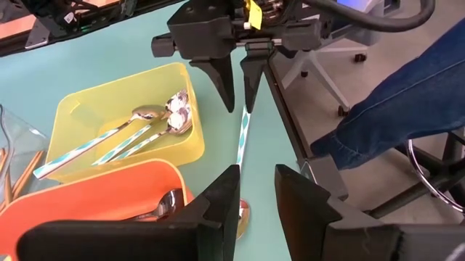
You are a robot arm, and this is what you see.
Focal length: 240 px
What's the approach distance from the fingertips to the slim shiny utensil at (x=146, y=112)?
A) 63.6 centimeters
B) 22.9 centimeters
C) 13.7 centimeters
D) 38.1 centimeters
B)
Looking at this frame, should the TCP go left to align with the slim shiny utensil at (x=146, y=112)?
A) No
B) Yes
B)
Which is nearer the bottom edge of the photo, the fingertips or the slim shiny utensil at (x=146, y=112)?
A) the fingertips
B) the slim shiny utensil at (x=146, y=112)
A)
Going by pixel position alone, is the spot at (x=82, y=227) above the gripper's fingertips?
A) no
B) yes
A)
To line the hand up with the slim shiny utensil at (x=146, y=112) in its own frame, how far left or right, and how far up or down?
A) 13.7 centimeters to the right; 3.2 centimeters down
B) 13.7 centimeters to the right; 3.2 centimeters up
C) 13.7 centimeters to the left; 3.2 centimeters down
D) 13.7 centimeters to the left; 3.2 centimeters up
C)
